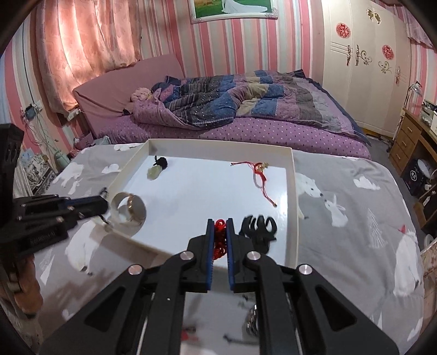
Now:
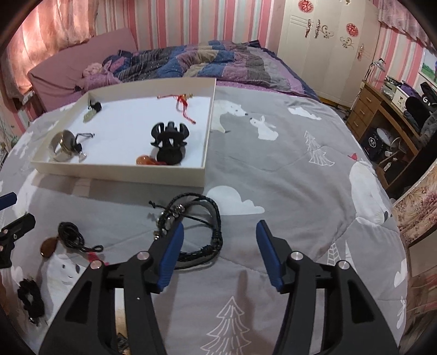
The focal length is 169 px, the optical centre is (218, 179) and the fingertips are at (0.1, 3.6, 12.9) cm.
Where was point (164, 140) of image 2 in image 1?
[257, 237]
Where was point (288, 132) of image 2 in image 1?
[355, 213]
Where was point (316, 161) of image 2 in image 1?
[374, 243]
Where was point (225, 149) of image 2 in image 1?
[305, 239]
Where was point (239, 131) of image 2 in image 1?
[316, 216]
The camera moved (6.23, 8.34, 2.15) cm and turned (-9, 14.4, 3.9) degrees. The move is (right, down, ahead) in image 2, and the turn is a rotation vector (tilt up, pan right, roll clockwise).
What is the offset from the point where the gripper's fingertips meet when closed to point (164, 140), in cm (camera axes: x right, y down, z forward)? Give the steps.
Match in image 1: (257, 237)
Lens distortion: too large to triangulate
Depth ≈ 18.4 cm
Right of the camera ≈ -6.2 cm
Down from the camera ≈ -4.5 cm
From the fingertips = (right, down, depth) − fingertips = (-6.2, -4.5, 18.4) − (0.1, 3.6, 12.9) = (-6.3, -8.1, 5.5) cm
Between the fingers? no
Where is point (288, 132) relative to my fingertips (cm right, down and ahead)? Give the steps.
Match in image 1: (355, 213)
Lens distortion: too large to triangulate
Depth ≈ 25.2 cm
Right of the camera ≈ 11.4 cm
Down from the camera ≈ -7.8 cm
From the fingertips = (right, down, depth) − fingertips = (11.4, -7.8, 25.2) − (0.1, 3.6, 12.9) = (11.3, -11.4, 12.3) cm
Between the fingers? no
